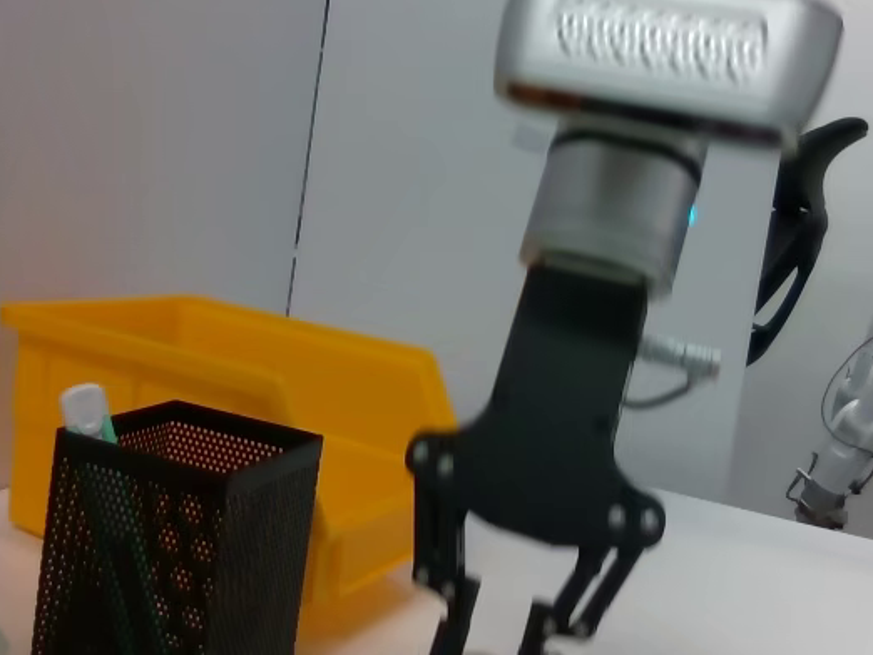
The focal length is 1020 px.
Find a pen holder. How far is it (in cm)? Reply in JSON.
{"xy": [179, 525], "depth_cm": 34.3}
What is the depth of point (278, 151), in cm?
86.3
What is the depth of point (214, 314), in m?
0.627
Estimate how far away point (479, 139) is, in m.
0.875
